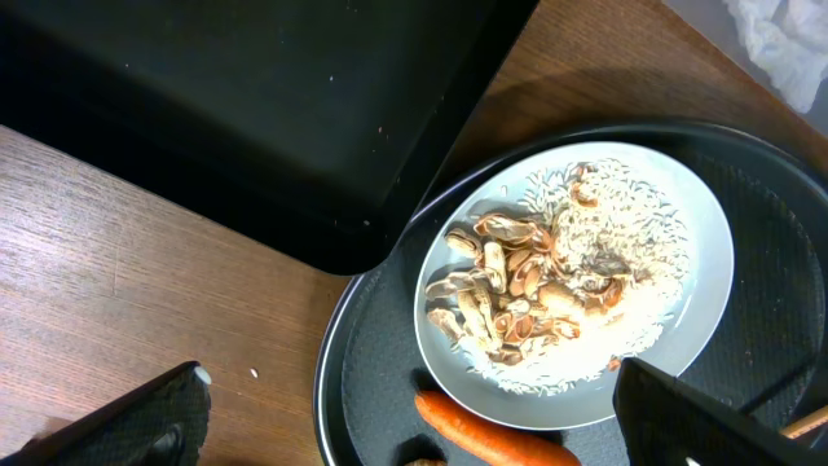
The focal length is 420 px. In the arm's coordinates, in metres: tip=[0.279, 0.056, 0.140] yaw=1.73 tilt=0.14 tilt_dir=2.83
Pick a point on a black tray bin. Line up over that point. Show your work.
Black tray bin: at (259, 105)
Spot straight below the gripper: (397, 220)
Error right in the picture ~ -0.069 m
Error up in the picture ~ 0.055 m
Picture right, in the arm's axes = (cos(yaw), sin(yaw)) = (cos(1.73), sin(1.73)) = (-0.159, 0.987)
Picture up, in the arm's axes = (-sin(yaw), cos(yaw)) = (-0.987, -0.159)
Move = error right * picture right + error up * picture up = -0.069 * (-0.159, 0.987) + 0.055 * (-0.987, -0.159) = (-0.043, -0.077) m
Goal = tip + move = (0.279, 0.056) + (-0.043, -0.077) = (0.236, -0.021) m
Length of the move = sqrt((-0.043)**2 + (-0.077)**2) = 0.088 m
Already lined up (within 0.02 m)? 0.088 >= 0.02, so no
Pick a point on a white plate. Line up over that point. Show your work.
White plate: at (705, 285)
Spot straight below the gripper: (397, 220)
Error right in the picture ~ 0.188 m
Error up in the picture ~ -0.046 m
Picture right, in the arm's axes = (cos(yaw), sin(yaw)) = (cos(1.73), sin(1.73)) = (-0.159, 0.987)
Picture up, in the arm's axes = (-sin(yaw), cos(yaw)) = (-0.987, -0.159)
Move = error right * picture right + error up * picture up = 0.188 * (-0.159, 0.987) + (-0.046) * (-0.987, -0.159) = (0.016, 0.193) m
Goal = tip + move = (0.279, 0.056) + (0.016, 0.193) = (0.295, 0.249) m
Length of the move = sqrt(0.016**2 + 0.193**2) = 0.194 m
Already lined up (within 0.02 m)? 0.194 >= 0.02, so no
